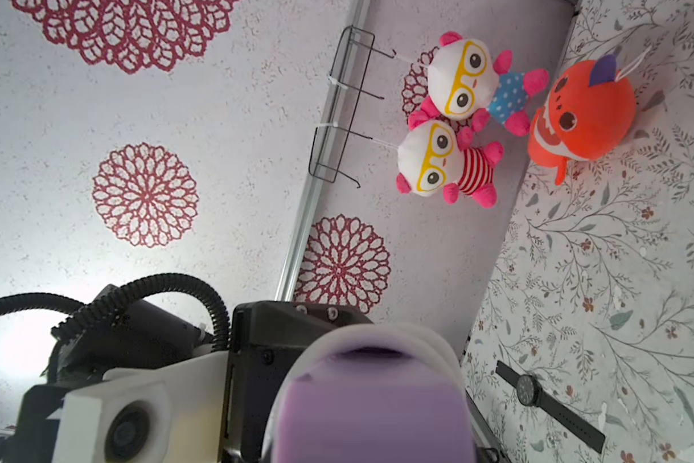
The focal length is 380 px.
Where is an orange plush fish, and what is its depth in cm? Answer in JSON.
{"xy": [582, 122], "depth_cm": 46.6}
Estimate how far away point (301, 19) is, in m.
0.65
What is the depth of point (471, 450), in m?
0.07
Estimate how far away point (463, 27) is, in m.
0.70
